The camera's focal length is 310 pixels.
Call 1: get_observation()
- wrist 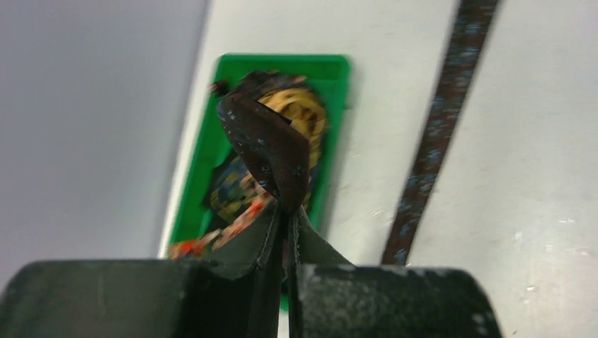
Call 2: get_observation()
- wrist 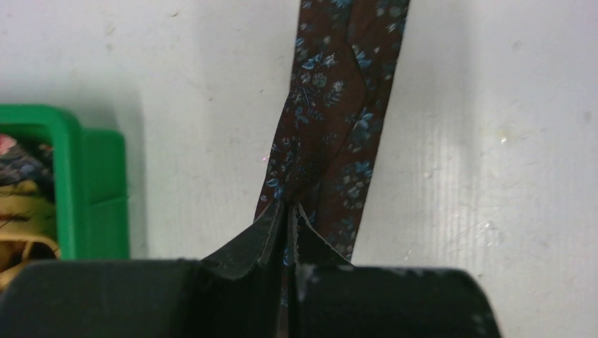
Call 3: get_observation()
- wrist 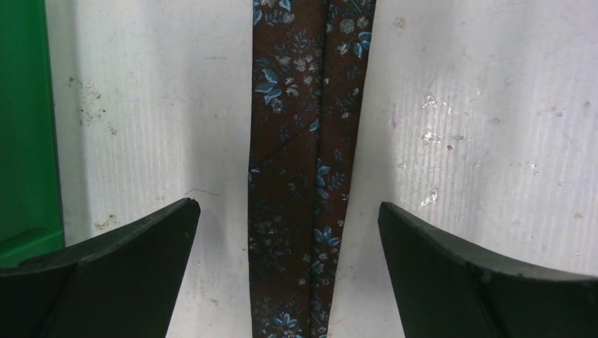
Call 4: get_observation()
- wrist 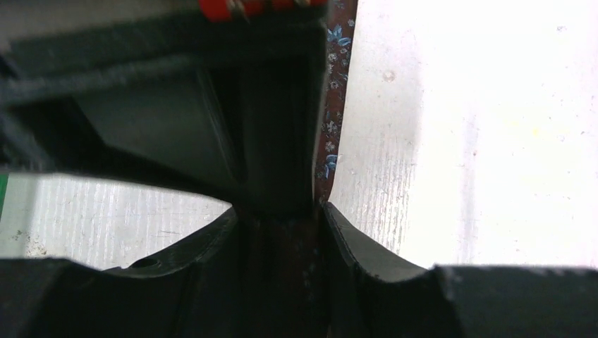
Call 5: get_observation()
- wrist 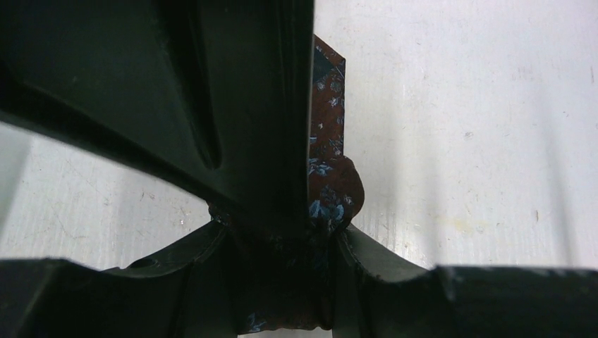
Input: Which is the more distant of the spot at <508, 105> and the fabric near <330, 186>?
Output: spot at <508, 105>
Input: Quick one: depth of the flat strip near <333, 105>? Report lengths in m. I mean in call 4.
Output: 0.151
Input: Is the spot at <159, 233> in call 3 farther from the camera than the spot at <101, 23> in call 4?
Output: Yep
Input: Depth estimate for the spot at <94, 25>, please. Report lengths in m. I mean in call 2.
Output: 0.230
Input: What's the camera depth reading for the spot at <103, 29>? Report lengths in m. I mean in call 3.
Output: 0.152
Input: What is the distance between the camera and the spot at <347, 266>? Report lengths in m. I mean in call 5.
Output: 0.072
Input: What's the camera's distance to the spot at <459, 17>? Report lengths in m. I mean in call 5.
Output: 0.191
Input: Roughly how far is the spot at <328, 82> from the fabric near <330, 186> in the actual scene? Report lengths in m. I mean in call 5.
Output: 0.054
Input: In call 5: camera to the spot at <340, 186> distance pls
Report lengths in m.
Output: 0.126
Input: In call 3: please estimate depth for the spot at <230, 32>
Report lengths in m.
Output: 0.145
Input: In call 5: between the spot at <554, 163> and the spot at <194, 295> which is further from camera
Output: spot at <554, 163>
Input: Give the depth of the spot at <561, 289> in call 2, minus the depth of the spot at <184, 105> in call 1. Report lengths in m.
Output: -0.443
